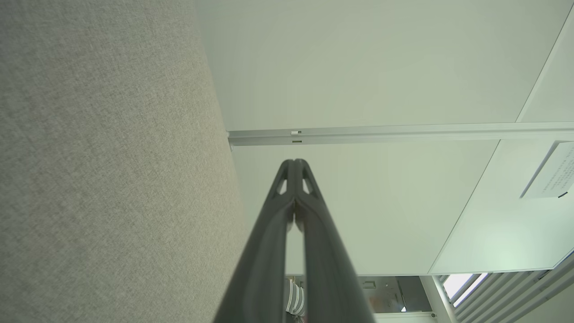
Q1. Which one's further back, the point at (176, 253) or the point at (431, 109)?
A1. the point at (431, 109)

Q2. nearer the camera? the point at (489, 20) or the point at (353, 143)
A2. the point at (489, 20)

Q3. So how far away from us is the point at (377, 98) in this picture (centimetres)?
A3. 61.3 cm

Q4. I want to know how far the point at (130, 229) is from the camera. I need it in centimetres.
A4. 16.6 cm

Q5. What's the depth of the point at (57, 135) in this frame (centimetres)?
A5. 11.7 cm

